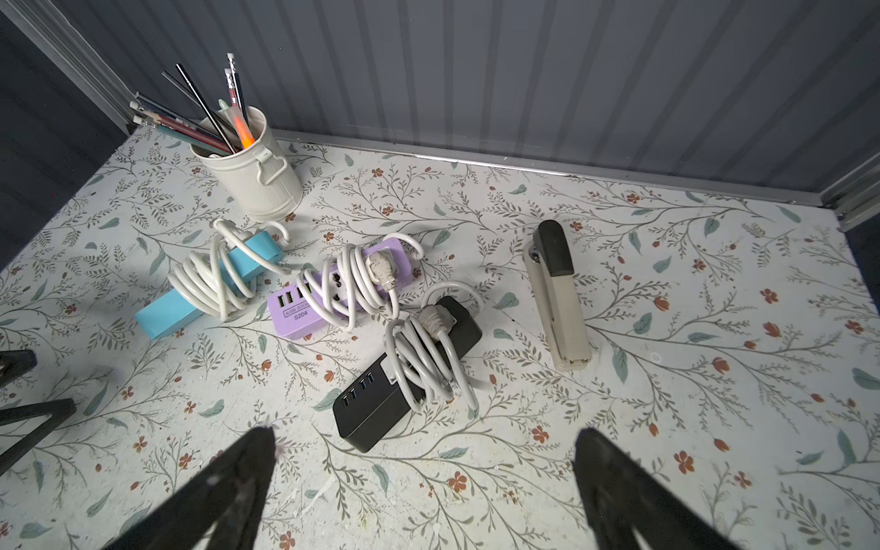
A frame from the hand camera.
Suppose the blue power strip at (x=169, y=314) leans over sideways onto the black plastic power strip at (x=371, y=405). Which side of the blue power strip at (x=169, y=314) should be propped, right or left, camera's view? right
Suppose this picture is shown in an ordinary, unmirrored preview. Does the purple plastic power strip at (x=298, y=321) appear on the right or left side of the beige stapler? left
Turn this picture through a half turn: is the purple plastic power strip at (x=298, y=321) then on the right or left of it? right
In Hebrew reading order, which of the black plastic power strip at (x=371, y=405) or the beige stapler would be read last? the black plastic power strip
